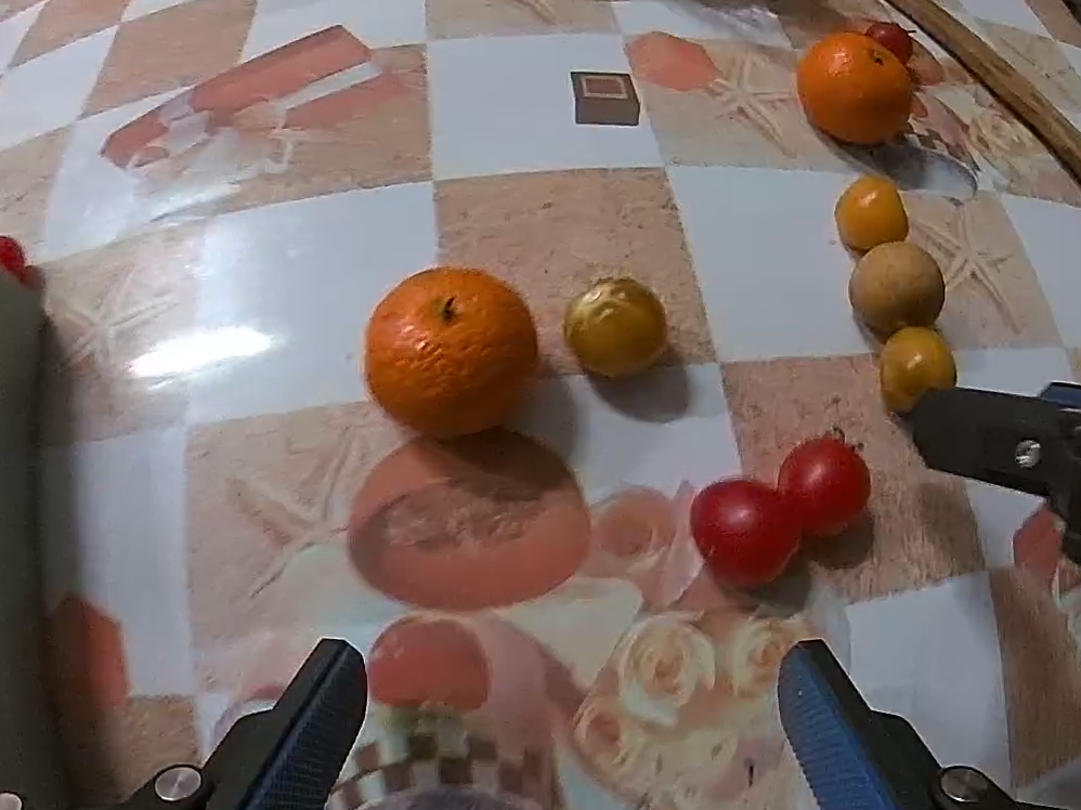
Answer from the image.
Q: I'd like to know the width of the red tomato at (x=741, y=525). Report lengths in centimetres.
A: About 2.2 centimetres across.
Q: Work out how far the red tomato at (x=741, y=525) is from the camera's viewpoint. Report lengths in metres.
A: 0.133 metres.
